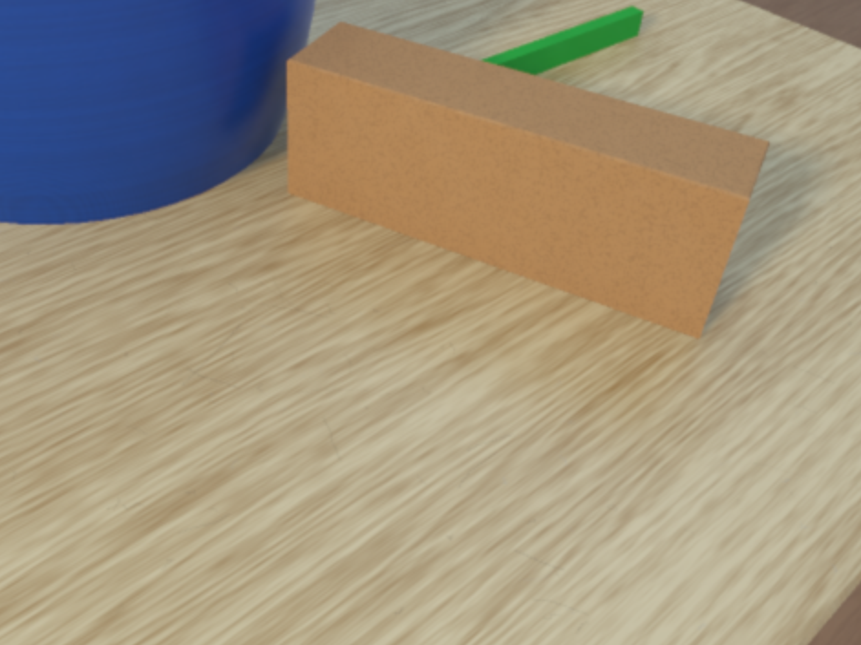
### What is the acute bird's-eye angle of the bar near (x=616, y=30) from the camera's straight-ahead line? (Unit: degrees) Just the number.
44

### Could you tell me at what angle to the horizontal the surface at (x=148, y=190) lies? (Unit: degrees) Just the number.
73

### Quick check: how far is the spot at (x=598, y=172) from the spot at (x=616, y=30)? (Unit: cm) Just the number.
25.1

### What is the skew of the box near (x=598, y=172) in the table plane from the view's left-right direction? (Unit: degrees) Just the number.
25

